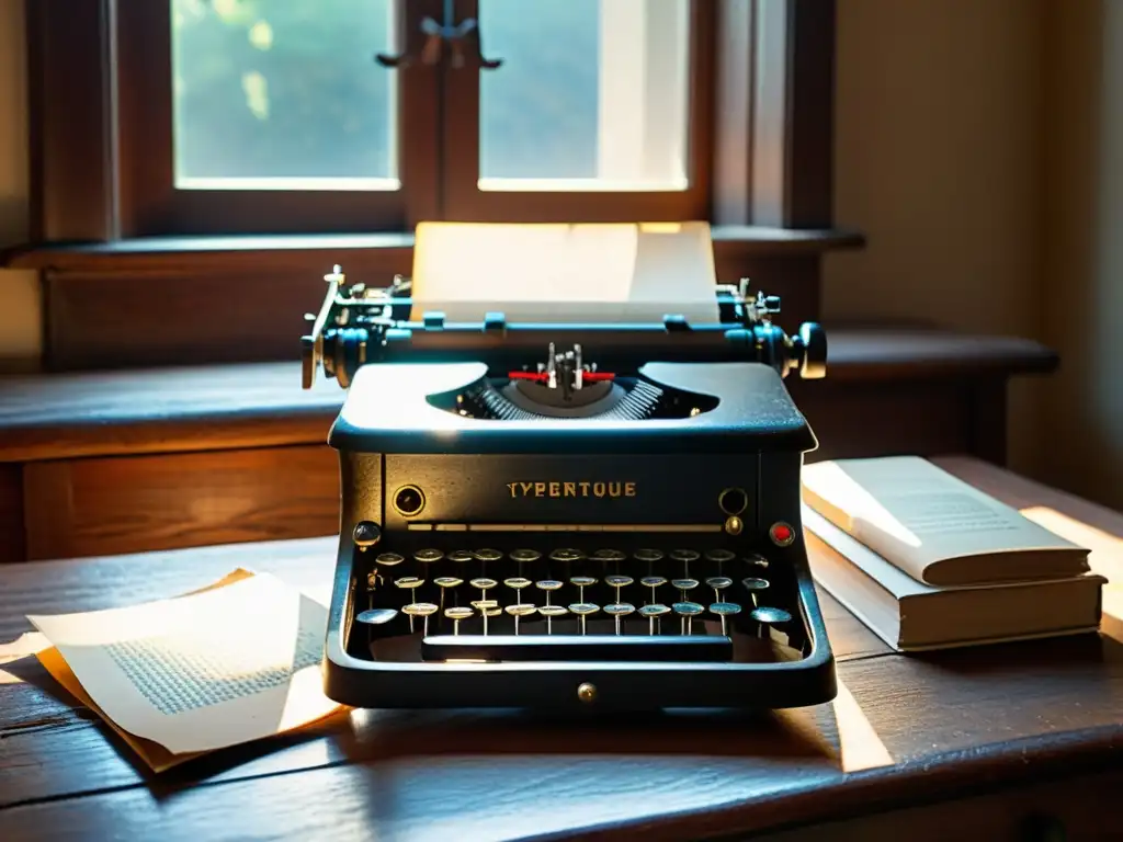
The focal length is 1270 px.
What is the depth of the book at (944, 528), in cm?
105.5
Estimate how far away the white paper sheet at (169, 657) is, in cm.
90.7
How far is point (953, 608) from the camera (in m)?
0.97
